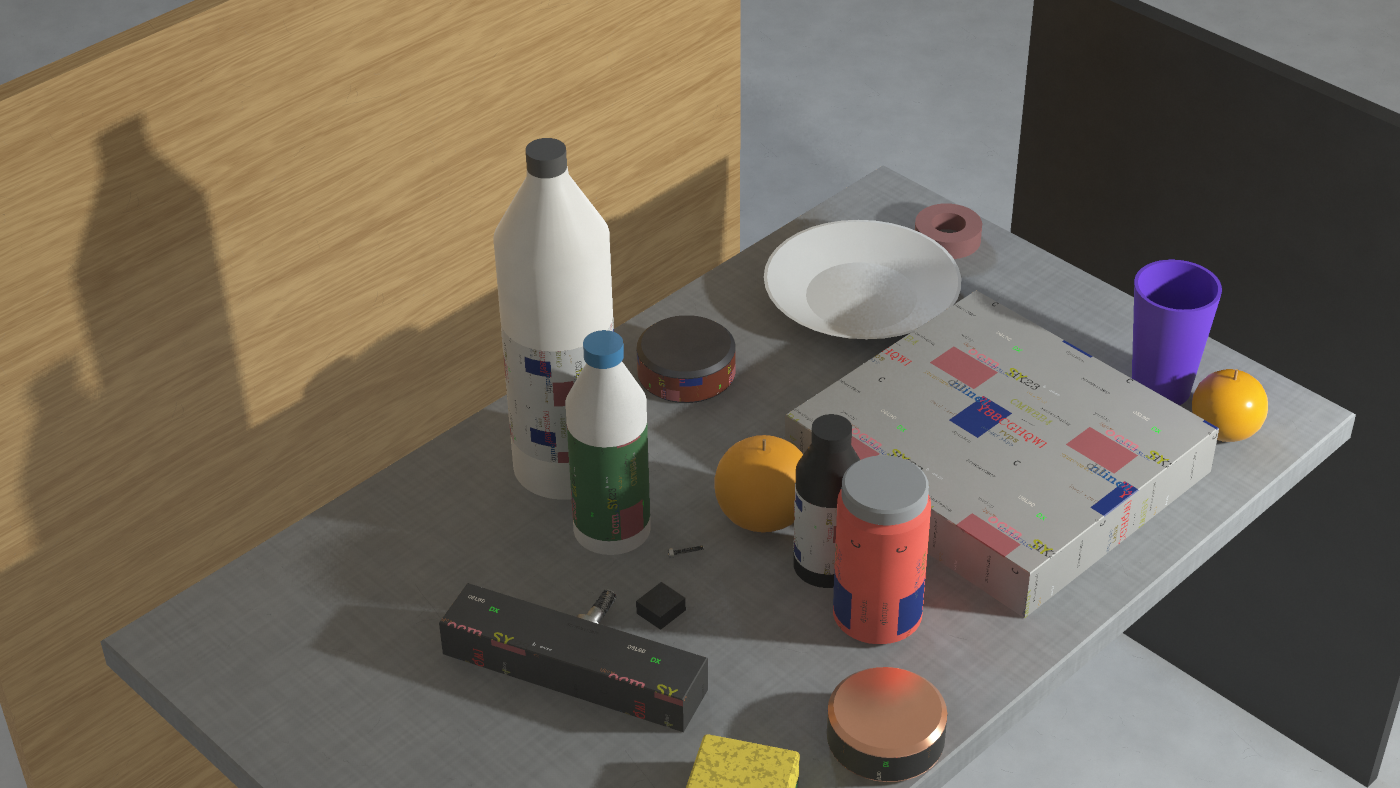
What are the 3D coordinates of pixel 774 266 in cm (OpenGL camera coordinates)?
(6.7, 11.5, -197.5)

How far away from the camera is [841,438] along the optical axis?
63.45 inches

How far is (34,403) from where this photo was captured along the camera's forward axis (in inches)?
69.94

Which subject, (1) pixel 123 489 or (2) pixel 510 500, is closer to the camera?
(2) pixel 510 500

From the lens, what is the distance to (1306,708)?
241.9 centimetres

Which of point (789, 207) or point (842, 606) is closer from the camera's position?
point (842, 606)

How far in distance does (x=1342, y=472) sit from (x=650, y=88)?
2.624ft

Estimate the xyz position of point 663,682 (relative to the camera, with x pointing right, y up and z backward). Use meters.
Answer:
(-0.026, -0.208, -1.572)

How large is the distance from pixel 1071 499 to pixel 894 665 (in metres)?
0.199

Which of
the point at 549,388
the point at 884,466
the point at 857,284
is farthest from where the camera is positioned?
the point at 857,284

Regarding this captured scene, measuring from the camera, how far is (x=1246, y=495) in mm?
1769

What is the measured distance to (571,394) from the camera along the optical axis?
5.421 feet

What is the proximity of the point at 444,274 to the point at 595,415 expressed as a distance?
47.5cm

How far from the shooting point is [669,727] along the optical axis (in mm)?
1585

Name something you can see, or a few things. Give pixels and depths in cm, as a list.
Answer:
- can (686, 359): 185.4 cm
- box (1017, 445): 174.5 cm

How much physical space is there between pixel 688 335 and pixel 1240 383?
0.463 m

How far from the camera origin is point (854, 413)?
177.7 centimetres

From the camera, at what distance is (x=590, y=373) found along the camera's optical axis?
1.631 m
